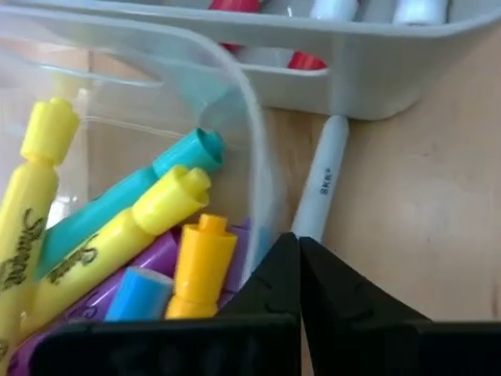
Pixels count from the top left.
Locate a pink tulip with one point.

Not in this picture

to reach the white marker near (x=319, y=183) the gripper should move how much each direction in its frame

Right by 0.3 inches, up by 0.5 inches, forward by 1.1 inches

